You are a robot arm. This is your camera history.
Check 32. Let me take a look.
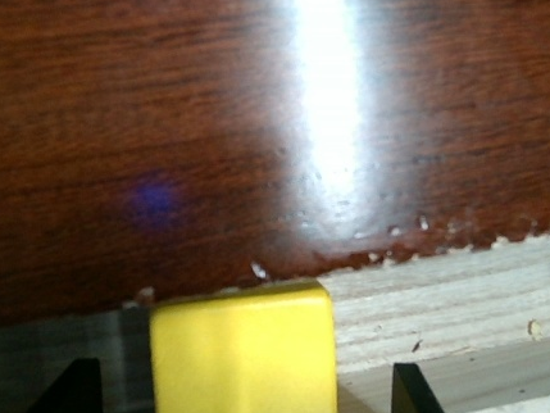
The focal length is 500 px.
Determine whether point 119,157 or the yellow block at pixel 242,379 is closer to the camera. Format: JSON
{"estimate": "point 119,157"}
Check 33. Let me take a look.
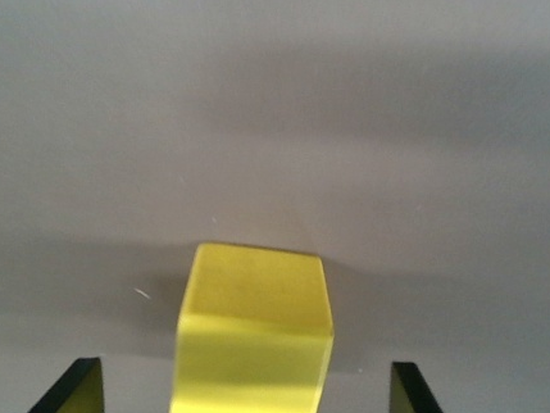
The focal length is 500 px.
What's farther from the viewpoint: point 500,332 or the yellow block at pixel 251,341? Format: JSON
{"estimate": "point 500,332"}
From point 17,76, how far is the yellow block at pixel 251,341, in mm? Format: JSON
{"estimate_mm": 123}
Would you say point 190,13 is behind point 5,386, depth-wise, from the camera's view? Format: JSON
{"estimate": false}
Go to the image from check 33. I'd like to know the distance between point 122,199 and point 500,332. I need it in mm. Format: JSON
{"estimate_mm": 170}
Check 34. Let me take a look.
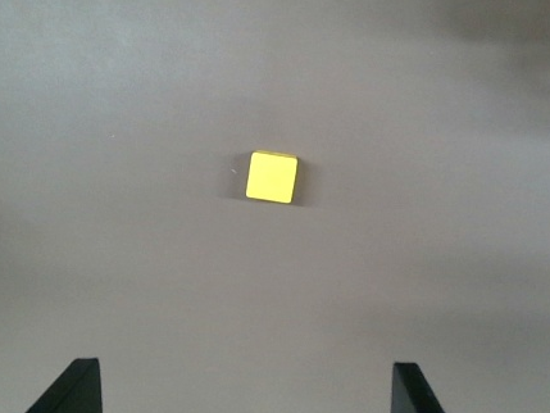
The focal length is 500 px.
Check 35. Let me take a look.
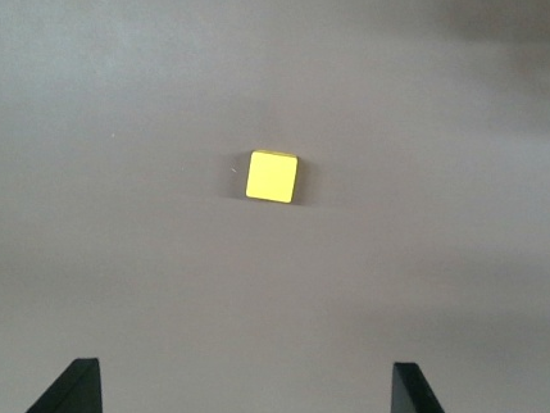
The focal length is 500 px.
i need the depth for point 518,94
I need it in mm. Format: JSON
{"estimate_mm": 557}
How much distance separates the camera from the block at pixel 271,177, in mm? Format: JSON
{"estimate_mm": 538}
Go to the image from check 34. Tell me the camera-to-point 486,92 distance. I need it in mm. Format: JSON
{"estimate_mm": 559}
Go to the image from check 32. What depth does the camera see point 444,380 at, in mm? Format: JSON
{"estimate_mm": 182}
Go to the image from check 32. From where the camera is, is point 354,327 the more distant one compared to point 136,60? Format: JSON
{"estimate": true}
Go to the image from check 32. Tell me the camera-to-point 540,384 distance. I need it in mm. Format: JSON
{"estimate_mm": 174}
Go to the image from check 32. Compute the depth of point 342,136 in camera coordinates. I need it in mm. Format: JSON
{"estimate_mm": 93}
